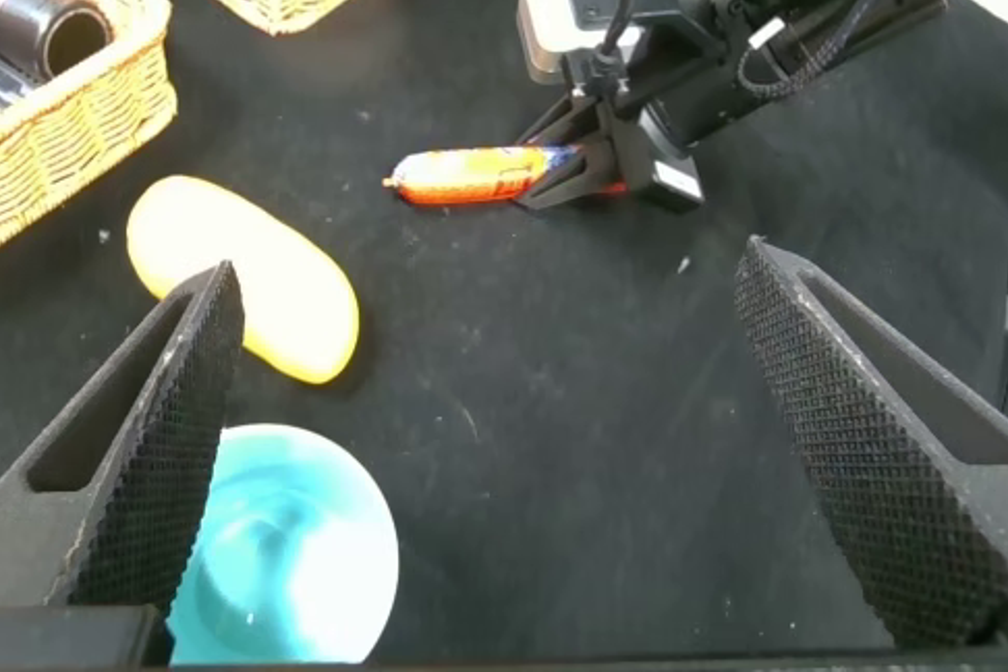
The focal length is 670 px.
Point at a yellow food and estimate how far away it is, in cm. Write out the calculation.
Location: (196, 227)
Edges: (133, 207), (356, 341)
Span in pixels = sqrt((356 - 133)**2 + (341 - 207)**2) = 260 px
Real span ~ 11.4 cm
Distance = focal length * real span / span in pixels = 670 * 11.4 / 260 = 29.4 cm
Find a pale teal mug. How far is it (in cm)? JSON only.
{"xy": [289, 581], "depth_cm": 26.8}
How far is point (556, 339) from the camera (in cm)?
35.4
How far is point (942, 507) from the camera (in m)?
0.076
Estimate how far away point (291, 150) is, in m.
0.370
